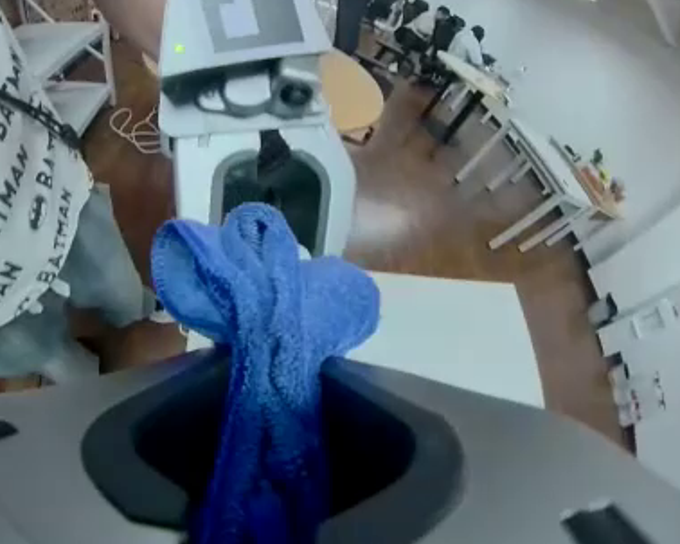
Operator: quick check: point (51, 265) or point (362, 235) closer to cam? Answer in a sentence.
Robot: Of the two, point (51, 265) and point (362, 235), the one nearest the camera is point (51, 265).
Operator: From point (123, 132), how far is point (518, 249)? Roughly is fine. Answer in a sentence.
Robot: The distance from point (123, 132) to point (518, 249) is 344 centimeters.
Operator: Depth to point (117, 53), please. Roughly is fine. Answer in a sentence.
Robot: The camera depth at point (117, 53) is 128 centimeters.
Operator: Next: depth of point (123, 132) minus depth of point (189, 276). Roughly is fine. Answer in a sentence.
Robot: Relative to the camera, point (123, 132) is deeper than point (189, 276) by 102 centimeters.
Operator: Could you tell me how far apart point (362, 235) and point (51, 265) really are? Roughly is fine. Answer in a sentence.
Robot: In the real scene, point (362, 235) and point (51, 265) are separated by 161 centimeters, point to point.
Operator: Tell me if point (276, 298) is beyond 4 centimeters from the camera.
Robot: Yes
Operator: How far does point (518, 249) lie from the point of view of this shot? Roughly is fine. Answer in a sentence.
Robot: In camera coordinates, point (518, 249) has a depth of 257 centimeters.
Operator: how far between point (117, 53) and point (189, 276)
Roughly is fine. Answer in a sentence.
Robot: The 3D distance between point (117, 53) and point (189, 276) comes to 277 centimeters.
